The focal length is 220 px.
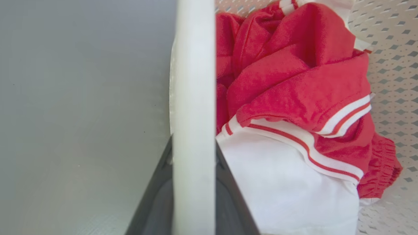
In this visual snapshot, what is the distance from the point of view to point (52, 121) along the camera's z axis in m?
0.165

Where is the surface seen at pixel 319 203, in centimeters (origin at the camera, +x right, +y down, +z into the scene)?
(8.2, 6.5, 16.7)

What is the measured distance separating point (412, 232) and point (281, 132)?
14.1 centimetres

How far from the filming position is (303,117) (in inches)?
5.81

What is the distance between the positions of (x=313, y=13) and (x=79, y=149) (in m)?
0.214

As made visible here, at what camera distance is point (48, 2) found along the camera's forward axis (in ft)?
0.535

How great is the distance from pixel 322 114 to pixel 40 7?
22.9cm

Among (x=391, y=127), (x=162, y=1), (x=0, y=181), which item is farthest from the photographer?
(x=391, y=127)

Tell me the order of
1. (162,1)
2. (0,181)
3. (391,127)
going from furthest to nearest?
(391,127) > (162,1) > (0,181)

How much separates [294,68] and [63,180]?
0.203m

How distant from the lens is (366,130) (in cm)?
17.6

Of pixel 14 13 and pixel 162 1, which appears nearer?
pixel 14 13

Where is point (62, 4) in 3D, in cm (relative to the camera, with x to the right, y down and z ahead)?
(-12.2, -9.5, 16.7)

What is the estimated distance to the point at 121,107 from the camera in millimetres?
186

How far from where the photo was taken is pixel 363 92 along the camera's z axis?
0.166m

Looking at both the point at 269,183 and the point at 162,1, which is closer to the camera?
the point at 269,183

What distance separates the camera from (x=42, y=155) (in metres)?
0.161

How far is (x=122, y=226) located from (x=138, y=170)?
0.178 ft

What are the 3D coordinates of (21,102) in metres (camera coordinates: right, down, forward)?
(-0.150, -0.012, 0.155)

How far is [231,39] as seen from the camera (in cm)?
18.4

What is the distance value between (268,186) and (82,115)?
0.534 ft

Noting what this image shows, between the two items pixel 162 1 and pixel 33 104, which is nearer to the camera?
pixel 33 104

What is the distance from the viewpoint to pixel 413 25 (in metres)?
0.209
